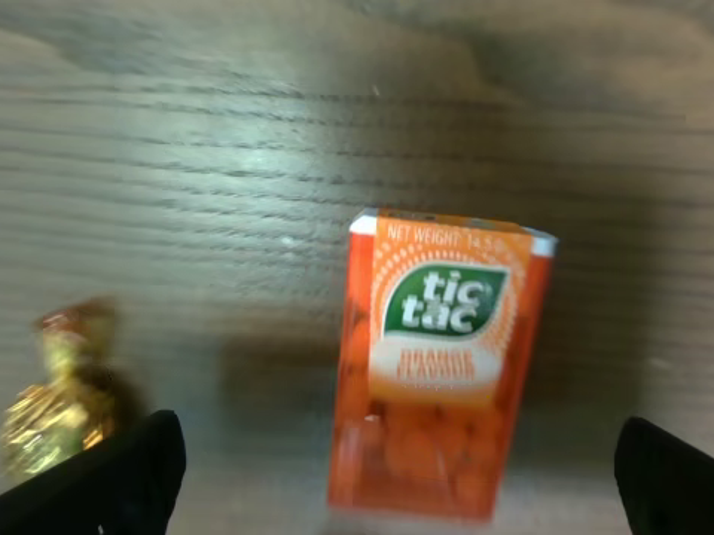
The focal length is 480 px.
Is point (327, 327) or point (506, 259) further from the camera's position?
point (327, 327)

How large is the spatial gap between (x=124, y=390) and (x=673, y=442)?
0.370 ft

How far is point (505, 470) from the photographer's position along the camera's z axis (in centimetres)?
11.6

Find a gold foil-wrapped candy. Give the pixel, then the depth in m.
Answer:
[66, 393], 0.106 m

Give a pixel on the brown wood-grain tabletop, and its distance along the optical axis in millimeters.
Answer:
(223, 165), 102 millimeters

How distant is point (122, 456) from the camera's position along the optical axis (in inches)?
3.32

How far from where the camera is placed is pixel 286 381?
0.367 ft

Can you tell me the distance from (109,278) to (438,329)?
7.2 cm

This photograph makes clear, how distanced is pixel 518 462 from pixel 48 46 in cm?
13.6

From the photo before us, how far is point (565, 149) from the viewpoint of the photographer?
9.8 centimetres

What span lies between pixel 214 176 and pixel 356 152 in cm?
3.0

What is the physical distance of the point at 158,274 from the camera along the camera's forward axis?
10.7 cm

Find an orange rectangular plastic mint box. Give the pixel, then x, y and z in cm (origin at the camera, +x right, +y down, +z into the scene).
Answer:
(438, 364), at (1.6, 1.9, 9.3)

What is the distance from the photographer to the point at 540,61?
0.310 feet

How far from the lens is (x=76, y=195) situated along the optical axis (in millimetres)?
104

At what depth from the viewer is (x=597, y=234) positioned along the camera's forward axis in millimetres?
102

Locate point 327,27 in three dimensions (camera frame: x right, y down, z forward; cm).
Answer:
(-0.6, -4.7, 9.5)

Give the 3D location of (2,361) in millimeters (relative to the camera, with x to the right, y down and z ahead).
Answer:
(-79, 21, 113)

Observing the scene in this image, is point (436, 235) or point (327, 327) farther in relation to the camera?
point (327, 327)
